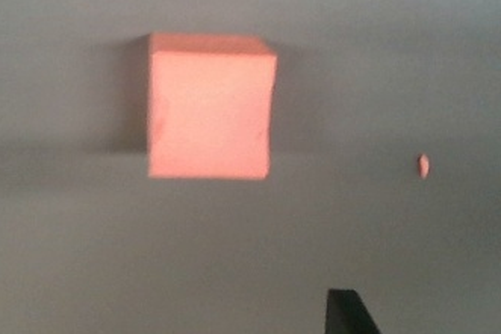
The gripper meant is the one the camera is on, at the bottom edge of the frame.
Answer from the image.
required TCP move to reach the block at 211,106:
20 mm right, 49 mm up and 114 mm forward
